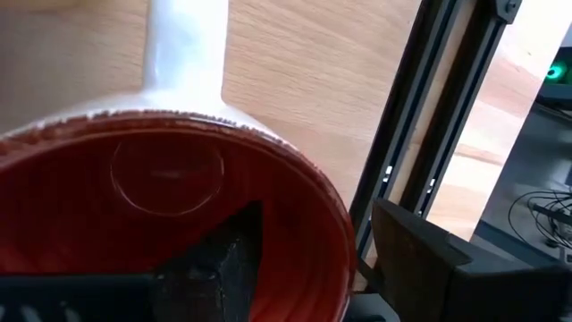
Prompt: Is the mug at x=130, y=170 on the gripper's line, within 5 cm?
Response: No

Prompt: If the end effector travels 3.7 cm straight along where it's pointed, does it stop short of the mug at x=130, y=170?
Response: No

